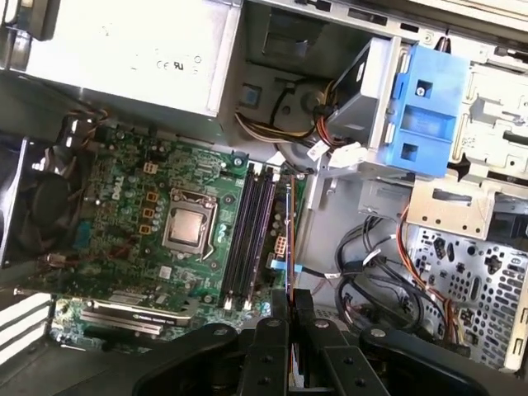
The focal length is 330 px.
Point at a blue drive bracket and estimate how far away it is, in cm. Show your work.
Pixel: (427, 92)
Edge pixels: (410, 170), (437, 51)
Size in the image = √((437 - 410)² + (170 - 51)²) = 122 px
True size ≈ 8.1 cm
Depth = focal length · true size / size in the image = 330 · 8.1 / 122 = 21.9 cm
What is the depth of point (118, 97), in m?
0.227
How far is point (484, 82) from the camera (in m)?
0.227
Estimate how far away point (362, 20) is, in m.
0.215
